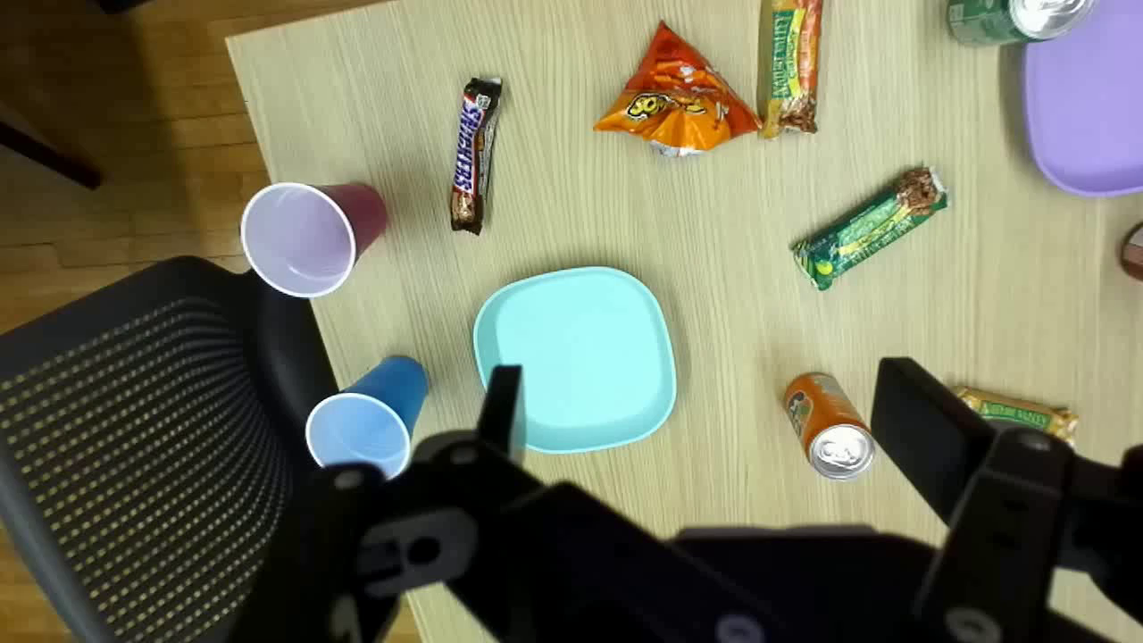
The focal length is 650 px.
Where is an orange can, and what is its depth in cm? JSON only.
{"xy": [839, 447], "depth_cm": 54.3}
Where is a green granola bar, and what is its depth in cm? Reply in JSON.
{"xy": [906, 204], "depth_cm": 55.4}
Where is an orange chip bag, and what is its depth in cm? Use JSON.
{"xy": [680, 108], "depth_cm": 52.1}
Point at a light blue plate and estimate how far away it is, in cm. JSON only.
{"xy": [569, 322], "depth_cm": 64.1}
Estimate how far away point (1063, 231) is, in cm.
56.9
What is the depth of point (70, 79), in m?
1.408
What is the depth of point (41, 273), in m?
1.567
